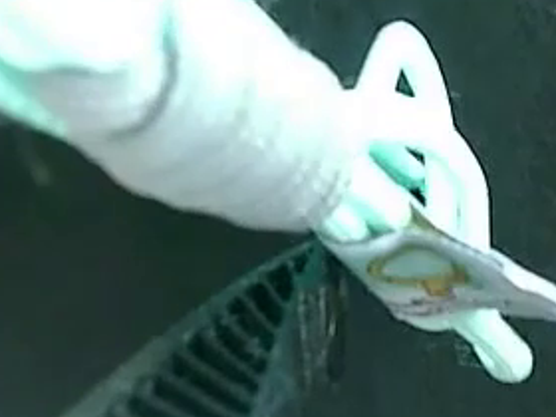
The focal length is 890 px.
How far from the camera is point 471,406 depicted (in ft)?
0.75

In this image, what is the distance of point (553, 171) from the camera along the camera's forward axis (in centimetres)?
23.5

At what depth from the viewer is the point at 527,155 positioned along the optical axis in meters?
0.24

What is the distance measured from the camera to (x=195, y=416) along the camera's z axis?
0.10 metres
